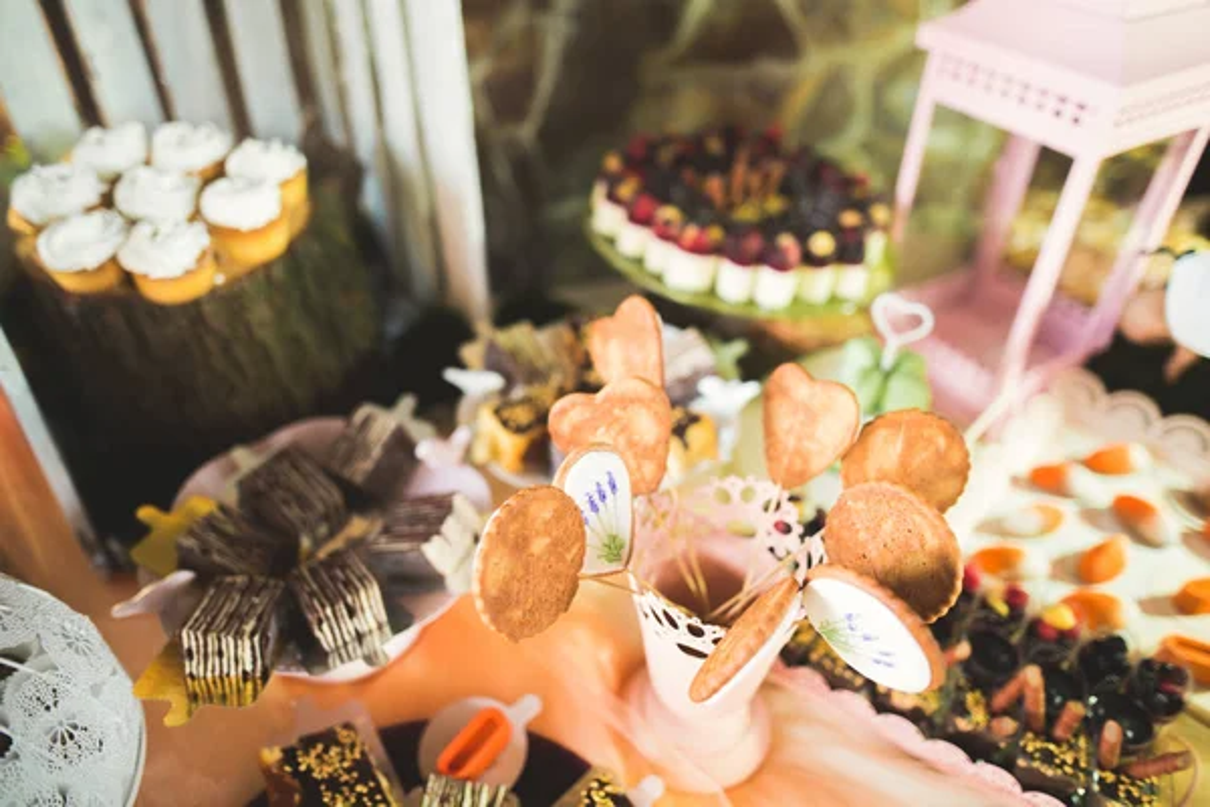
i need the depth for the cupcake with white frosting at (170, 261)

83.9 centimeters.

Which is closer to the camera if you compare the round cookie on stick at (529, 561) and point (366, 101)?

The round cookie on stick at (529, 561).

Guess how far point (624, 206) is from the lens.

107.9 centimeters.

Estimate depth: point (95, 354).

87.8 centimeters.

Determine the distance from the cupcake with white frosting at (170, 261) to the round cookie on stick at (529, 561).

34.9 centimeters.

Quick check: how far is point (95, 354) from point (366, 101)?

28.1 centimeters.

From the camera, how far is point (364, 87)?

100.2 centimeters.

